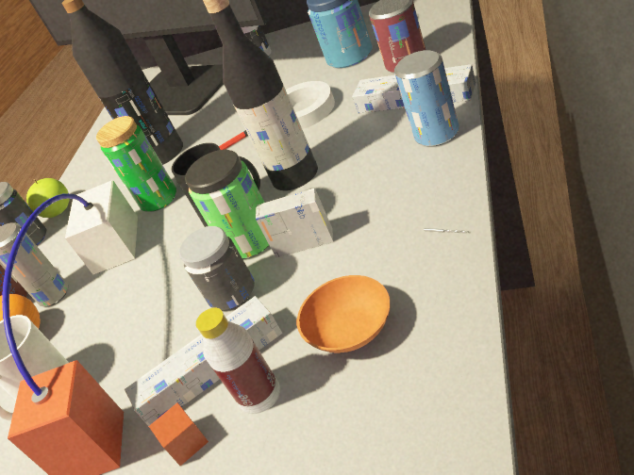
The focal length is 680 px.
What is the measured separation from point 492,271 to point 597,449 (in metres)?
0.979

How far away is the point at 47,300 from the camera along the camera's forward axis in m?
1.009

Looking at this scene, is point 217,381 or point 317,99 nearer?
point 217,381

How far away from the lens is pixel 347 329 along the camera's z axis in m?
0.785

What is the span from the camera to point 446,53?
1171 millimetres

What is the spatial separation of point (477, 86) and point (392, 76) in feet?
0.440

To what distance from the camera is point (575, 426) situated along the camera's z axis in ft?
5.262

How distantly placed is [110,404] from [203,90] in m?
0.765

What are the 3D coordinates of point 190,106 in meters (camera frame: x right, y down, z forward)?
(-0.250, -0.258, 1.338)

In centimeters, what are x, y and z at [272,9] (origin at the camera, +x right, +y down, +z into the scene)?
(-9.6, -48.7, 145.7)

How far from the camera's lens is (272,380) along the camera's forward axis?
2.430 ft

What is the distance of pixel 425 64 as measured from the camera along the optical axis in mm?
922

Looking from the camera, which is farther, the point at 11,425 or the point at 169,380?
the point at 169,380

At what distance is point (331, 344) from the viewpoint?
77.5 cm

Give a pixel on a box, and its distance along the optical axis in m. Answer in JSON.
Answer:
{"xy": [193, 368], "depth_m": 0.771}

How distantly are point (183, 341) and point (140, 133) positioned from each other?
0.363m

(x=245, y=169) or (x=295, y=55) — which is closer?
(x=245, y=169)

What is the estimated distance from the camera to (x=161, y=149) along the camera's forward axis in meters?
1.208
